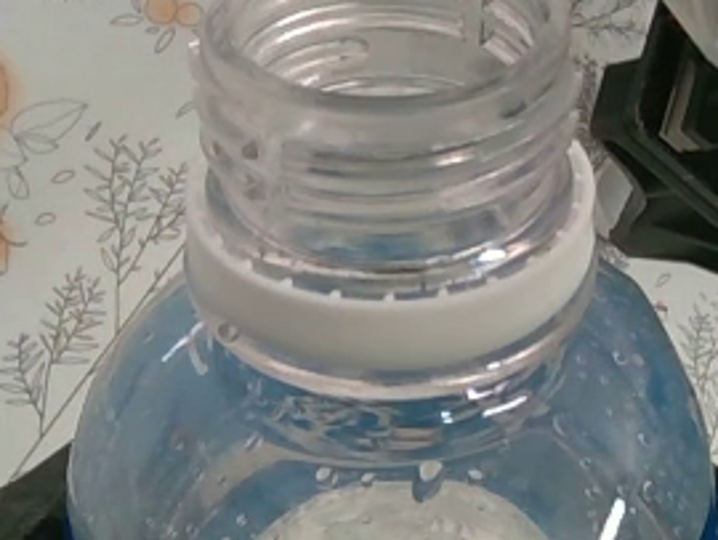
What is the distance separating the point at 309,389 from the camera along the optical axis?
0.09 metres

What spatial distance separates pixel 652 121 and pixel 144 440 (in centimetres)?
18.5

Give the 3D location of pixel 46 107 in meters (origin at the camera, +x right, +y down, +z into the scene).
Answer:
(-0.105, -0.054, 0.353)

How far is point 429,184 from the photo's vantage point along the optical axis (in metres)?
0.08

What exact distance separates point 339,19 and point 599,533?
53mm

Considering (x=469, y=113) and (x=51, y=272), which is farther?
(x=51, y=272)

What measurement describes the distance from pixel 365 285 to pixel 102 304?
26.8cm

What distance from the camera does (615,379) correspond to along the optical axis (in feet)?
0.33

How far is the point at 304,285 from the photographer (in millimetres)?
88

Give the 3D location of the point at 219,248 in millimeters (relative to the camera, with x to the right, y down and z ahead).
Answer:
(-12, -2, 91)

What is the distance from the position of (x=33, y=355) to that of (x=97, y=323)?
0.02m

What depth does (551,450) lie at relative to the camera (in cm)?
9.6

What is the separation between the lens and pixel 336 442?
9.4 centimetres

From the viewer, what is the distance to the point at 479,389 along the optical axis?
0.09 m

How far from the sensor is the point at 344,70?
9.9 centimetres

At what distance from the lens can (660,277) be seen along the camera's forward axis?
0.39m

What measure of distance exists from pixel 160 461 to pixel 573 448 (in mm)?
39

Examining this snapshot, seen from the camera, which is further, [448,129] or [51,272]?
[51,272]

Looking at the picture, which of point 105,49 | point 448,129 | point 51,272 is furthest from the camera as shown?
point 105,49

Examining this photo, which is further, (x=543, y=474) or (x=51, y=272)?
(x=51, y=272)

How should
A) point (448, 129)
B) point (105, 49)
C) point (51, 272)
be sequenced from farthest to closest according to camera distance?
point (105, 49)
point (51, 272)
point (448, 129)

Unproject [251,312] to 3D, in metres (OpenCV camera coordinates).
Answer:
(-0.009, 0.004, 0.090)
